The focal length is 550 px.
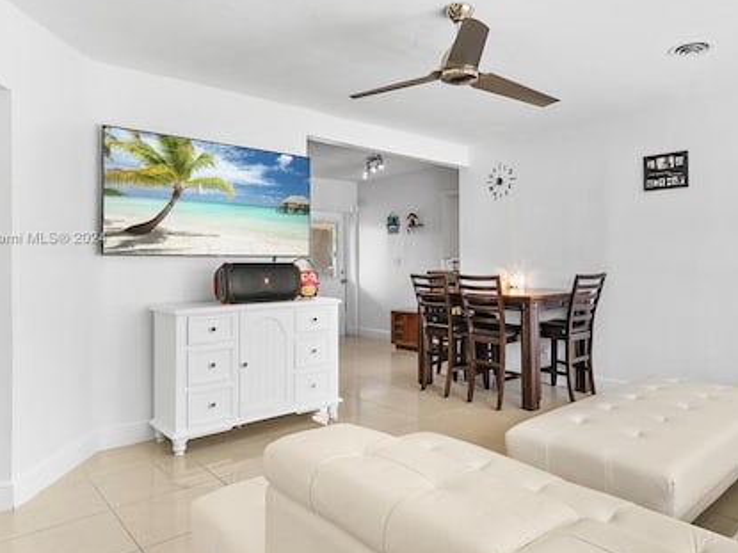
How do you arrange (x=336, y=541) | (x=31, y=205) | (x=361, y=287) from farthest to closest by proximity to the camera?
1. (x=361, y=287)
2. (x=31, y=205)
3. (x=336, y=541)

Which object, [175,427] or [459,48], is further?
[175,427]

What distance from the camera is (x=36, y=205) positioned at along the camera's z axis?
2.99 meters

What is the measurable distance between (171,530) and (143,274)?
5.55ft

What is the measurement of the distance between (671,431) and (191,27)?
2950mm

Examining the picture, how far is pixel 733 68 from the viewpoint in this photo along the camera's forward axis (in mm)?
3069

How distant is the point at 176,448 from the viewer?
3.42 m

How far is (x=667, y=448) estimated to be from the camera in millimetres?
2026

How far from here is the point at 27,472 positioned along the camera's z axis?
9.66ft

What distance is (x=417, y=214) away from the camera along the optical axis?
750 centimetres

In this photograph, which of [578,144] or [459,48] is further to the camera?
[578,144]

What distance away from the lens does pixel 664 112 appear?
3944 mm

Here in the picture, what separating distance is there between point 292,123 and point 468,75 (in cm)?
210

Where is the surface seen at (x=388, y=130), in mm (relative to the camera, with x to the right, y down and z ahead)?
(190, -1317, 4876)

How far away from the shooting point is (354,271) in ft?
27.5

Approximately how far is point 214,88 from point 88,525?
2628 mm

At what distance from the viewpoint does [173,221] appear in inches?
146

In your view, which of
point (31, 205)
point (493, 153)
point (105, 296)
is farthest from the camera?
point (493, 153)

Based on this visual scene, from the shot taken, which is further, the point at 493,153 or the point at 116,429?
the point at 493,153

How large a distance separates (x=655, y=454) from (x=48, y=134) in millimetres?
3253

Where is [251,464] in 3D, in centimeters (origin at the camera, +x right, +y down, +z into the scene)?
(-63, 104, 325)

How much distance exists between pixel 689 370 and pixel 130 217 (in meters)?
3.99

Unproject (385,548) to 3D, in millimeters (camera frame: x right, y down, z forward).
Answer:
(33, 454, 958)
